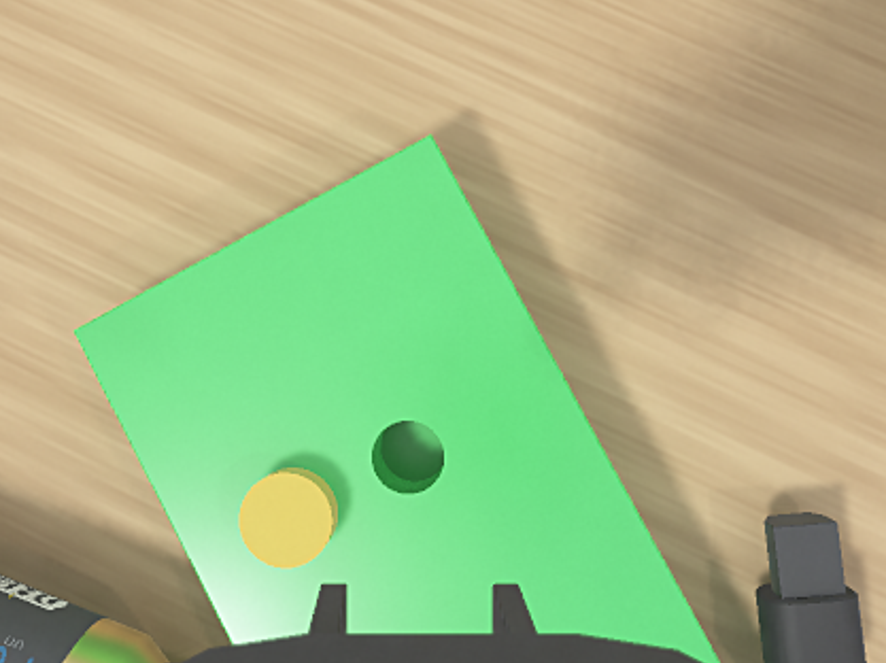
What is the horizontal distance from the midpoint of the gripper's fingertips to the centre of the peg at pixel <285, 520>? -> About 3.5 cm.
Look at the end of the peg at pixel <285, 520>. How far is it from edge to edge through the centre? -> About 2.1 cm.
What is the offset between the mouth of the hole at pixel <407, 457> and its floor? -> About 2.1 cm.
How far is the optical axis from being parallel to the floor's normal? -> About 3°.
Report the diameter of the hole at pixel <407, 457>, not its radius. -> About 1.6 cm.
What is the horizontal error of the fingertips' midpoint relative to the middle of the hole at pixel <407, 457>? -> About 1.5 cm.
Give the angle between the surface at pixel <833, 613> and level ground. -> About 2°.
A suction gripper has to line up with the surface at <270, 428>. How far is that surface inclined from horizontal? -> About 0°.
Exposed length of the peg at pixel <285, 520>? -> About 0.9 cm.
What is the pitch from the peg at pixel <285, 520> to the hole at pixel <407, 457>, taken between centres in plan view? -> About 2.9 cm.
